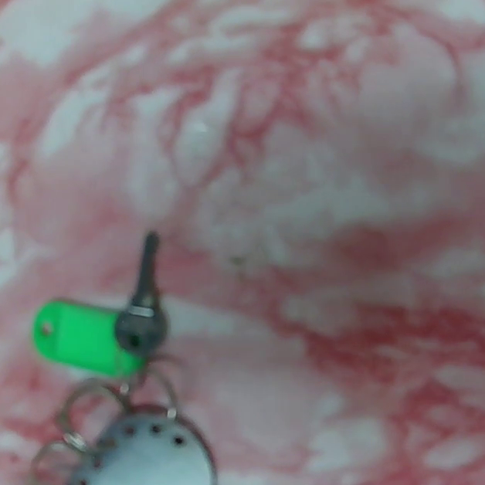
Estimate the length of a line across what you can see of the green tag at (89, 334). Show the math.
Actual span ≈ 2.3 cm
Edge pixels: (83, 368), (96, 306)
Apparent span = sqrt((96 - 83)^2 + (368 - 306)^2) = 63 px
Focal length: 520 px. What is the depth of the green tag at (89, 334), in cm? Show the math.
Depth = focal length * actual span / apparent span = 520 * 2.3 / 63 = 19.0 cm
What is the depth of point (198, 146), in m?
0.17
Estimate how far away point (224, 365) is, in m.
0.17
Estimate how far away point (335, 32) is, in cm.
15.8
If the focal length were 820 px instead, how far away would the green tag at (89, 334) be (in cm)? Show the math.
Depth = focal length * actual span / apparent span = 820 * 2.3 / 63 = 29.9 cm
